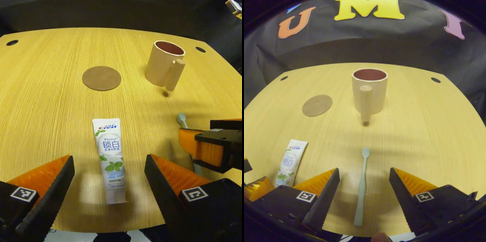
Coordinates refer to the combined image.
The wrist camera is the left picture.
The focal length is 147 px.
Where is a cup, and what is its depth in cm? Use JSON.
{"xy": [164, 63], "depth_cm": 28.3}
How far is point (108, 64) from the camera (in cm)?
37.5
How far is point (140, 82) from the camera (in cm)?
33.6
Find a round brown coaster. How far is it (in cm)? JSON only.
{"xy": [101, 78], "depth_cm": 32.9}
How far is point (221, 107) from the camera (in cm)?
31.4
